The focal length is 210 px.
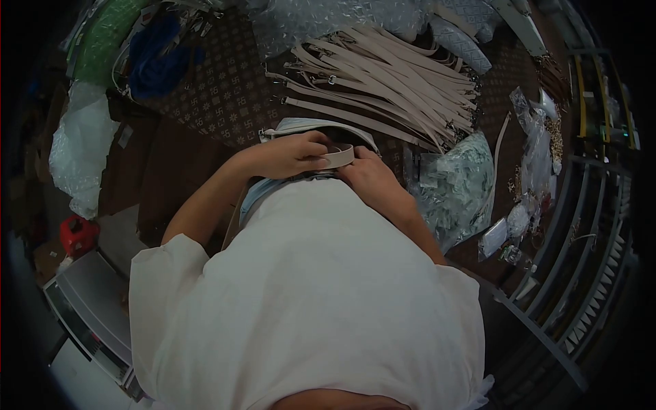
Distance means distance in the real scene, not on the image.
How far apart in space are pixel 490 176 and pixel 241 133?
2.289 feet

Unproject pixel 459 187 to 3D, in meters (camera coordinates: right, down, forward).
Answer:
(0.343, -0.048, 0.468)

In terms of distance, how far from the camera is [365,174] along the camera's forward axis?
300 millimetres

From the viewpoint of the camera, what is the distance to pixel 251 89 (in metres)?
0.45

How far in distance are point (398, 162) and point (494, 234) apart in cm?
47.3

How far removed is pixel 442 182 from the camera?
48.8cm

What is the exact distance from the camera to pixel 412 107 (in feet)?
1.50

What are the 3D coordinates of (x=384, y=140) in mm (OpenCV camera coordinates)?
(152, -174, 522)

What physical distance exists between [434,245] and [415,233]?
58 millimetres

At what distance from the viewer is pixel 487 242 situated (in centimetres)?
58.3

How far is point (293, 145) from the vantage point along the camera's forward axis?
26.6 centimetres

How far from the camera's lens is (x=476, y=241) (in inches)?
23.37

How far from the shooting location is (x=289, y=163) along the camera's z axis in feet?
0.88

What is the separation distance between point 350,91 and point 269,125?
215 millimetres

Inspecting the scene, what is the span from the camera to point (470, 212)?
0.49 metres

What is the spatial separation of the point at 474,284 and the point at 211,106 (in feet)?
2.23

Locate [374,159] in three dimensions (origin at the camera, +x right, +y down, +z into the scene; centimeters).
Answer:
(7.5, -7.4, 32.1)

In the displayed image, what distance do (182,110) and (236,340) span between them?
58.9cm
